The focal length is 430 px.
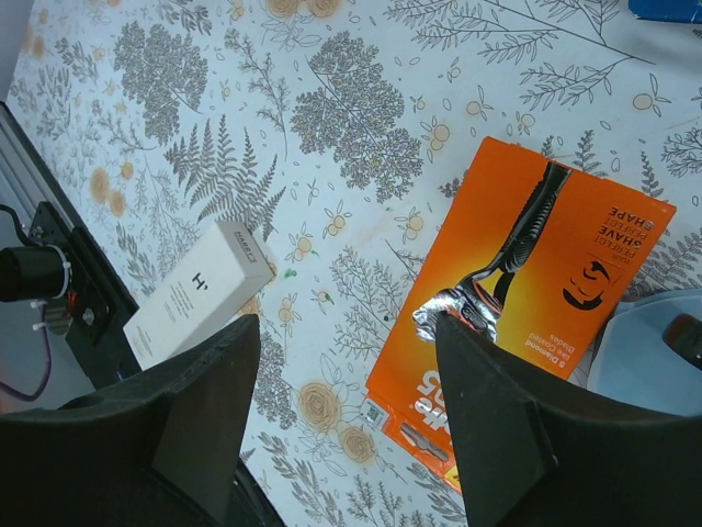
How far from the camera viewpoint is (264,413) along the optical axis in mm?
372

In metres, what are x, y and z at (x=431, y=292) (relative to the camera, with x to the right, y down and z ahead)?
(0.049, 0.015, 0.261)

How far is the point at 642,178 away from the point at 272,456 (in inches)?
13.29

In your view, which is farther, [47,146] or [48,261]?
[47,146]

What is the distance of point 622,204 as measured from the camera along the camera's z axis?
0.207 m

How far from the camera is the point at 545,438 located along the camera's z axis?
0.066 meters

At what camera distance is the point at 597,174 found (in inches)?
9.17

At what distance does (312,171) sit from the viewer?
0.330 meters

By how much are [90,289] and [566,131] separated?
0.507 m

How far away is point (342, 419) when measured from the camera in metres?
0.330

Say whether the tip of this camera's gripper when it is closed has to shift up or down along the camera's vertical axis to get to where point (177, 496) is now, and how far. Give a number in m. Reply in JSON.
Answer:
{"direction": "down", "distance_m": 0.024}

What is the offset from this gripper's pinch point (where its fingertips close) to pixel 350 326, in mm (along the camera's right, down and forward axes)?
(1, 24, 172)

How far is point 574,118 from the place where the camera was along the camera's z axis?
237mm

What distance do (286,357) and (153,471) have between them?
0.288 metres

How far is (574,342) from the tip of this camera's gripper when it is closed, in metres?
0.139

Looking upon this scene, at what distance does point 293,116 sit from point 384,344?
0.189 metres

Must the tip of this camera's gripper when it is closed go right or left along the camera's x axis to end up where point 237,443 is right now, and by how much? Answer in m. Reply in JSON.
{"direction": "left", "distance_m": 0.031}

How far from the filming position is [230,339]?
0.116m

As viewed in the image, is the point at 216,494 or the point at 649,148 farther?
the point at 649,148

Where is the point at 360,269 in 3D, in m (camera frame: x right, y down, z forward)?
(0.006, 0.001, 0.314)

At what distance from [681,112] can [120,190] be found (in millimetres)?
485

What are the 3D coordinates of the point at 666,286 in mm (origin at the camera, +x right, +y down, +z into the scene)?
(163, 9, 220)

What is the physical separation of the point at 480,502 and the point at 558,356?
150mm

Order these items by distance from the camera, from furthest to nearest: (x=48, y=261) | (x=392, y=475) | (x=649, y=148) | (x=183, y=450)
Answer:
(x=48, y=261) → (x=392, y=475) → (x=649, y=148) → (x=183, y=450)

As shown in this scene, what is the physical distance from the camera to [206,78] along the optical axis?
1.259 feet

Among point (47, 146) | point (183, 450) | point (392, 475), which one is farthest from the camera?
point (47, 146)

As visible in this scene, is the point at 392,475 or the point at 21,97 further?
the point at 21,97
